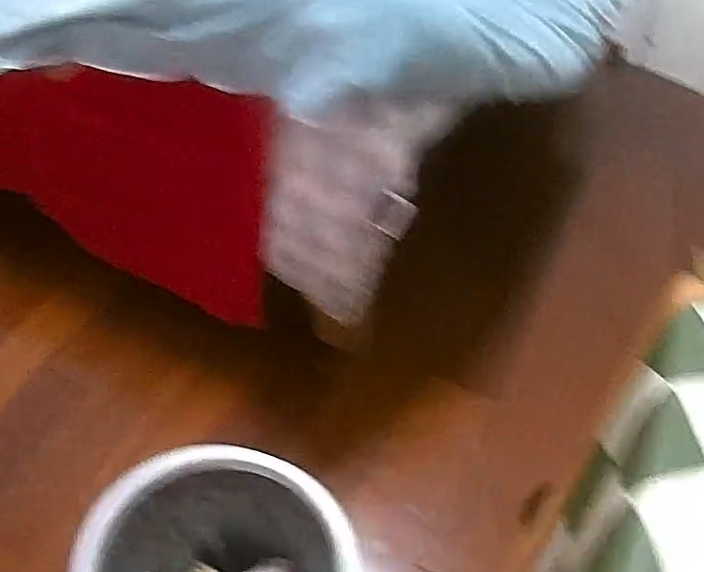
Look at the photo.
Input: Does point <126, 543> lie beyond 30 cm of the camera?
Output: yes
